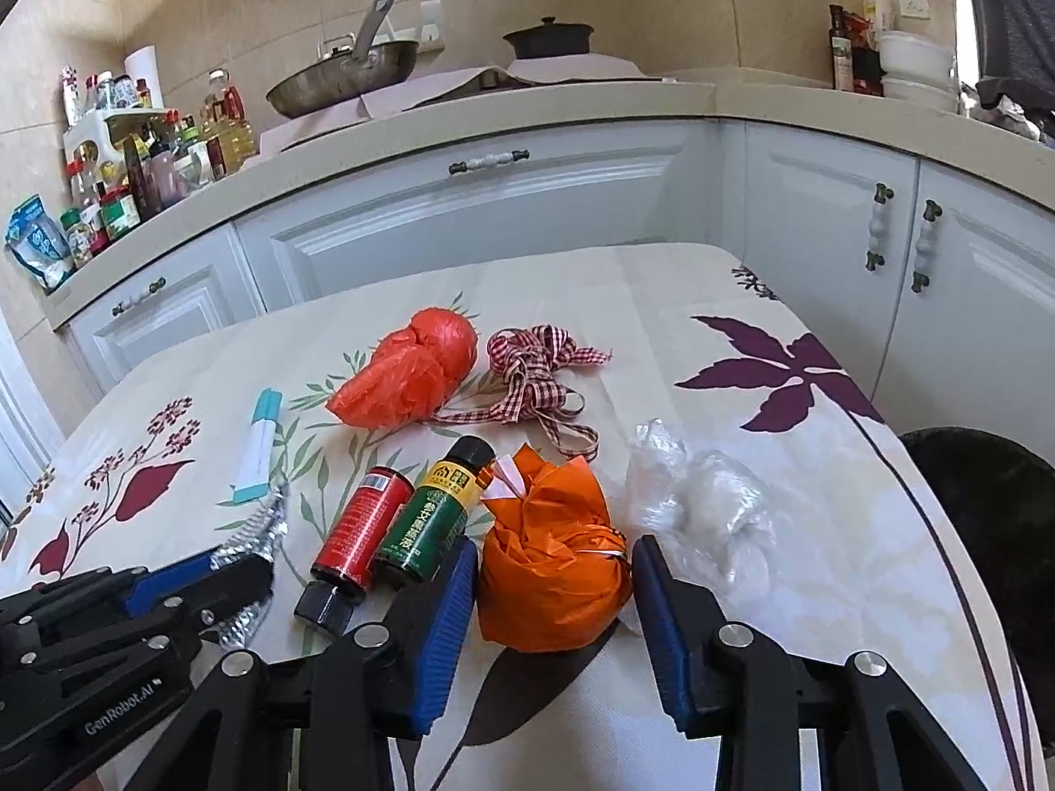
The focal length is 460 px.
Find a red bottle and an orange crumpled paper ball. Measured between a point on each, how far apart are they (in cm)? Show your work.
Red bottle: at (357, 543), depth ≈ 15.5 cm
Orange crumpled paper ball: at (548, 573), depth ≈ 10.2 cm
Offset across the image ≈ 7.2 cm
Depth offset = 15.5 - 10.2 = 5.3 cm
Straight-line distance = sqrt(offset across the image^2 + depth offset^2) = sqrt(7.2^2 + 5.3^2) = 8.9 cm
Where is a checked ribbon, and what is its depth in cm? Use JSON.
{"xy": [536, 379], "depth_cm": 22.5}
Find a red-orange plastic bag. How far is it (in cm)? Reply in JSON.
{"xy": [413, 371], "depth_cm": 20.1}
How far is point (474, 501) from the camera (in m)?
0.177
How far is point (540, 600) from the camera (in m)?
0.103
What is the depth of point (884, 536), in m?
0.145
